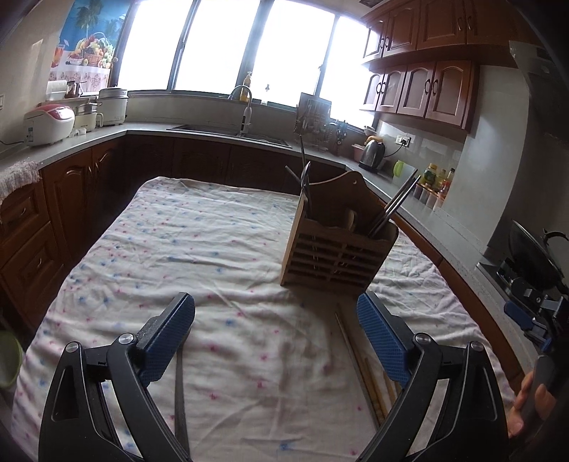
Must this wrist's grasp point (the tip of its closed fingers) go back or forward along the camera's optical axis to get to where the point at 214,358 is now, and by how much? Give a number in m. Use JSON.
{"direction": "forward", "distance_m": 0.072}

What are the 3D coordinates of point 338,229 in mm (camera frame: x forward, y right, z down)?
(280, 84, -5)

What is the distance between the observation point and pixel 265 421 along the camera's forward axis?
0.502 ft

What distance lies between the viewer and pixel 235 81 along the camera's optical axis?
1.583m

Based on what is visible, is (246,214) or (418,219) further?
(418,219)

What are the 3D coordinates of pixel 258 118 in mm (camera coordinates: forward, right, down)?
(1589, -126, -922)

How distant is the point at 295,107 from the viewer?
1.690m

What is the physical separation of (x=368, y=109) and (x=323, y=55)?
0.685 m

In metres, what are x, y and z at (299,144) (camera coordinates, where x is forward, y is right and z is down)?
(1.526, 0.194, -0.653)

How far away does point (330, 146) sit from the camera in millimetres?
1607

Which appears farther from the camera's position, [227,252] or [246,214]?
[246,214]

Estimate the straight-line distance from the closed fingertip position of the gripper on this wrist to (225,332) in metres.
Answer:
0.145

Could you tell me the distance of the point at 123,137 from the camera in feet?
3.412

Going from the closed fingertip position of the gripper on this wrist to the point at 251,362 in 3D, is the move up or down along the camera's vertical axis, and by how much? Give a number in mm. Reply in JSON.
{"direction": "down", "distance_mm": 107}

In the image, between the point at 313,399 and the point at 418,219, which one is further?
the point at 418,219

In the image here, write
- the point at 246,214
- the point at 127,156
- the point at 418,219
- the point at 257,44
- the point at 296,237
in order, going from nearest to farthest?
the point at 296,237 → the point at 246,214 → the point at 418,219 → the point at 127,156 → the point at 257,44

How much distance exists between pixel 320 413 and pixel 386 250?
0.770ft

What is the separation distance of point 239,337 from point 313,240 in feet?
0.515

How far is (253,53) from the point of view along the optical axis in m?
1.443

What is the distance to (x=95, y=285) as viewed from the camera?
0.735 feet

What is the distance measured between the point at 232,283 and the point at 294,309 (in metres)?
0.096

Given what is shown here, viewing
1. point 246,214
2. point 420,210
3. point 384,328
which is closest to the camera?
point 384,328

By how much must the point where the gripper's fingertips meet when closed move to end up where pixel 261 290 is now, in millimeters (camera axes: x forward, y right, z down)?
(181, -18, 48)

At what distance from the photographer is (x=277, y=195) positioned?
598 mm

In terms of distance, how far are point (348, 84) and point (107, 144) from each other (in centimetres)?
200.8

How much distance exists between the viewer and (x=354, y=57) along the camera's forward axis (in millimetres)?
1483

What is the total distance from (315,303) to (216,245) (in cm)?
19.5
